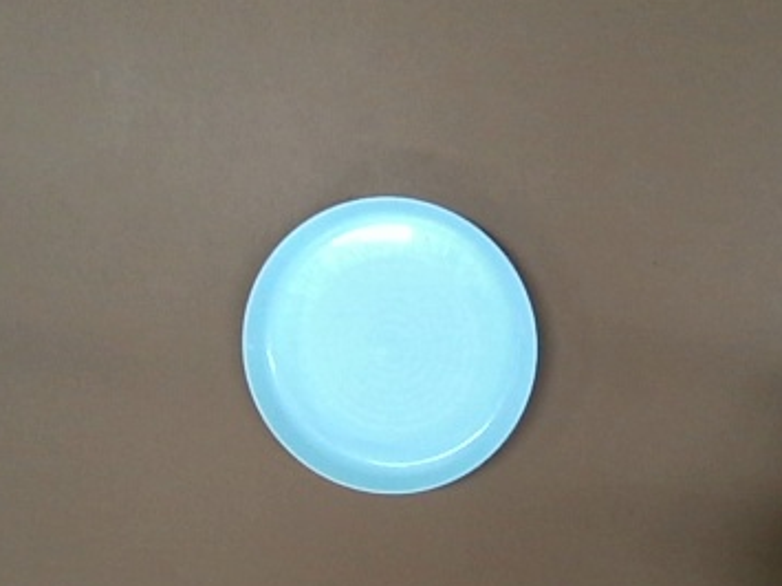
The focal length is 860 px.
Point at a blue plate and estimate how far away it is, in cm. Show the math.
Pixel: (391, 322)
Edge pixels: (243, 345), (536, 345)
Span in the image = 536 - 243 = 293 px
Physical span ~ 18.4 cm
Depth = focal length * physical span / span in the image = 860 * 18.4 / 293 = 54.0 cm
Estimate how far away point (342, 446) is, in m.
0.56
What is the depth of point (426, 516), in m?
0.57
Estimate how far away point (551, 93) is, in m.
0.51
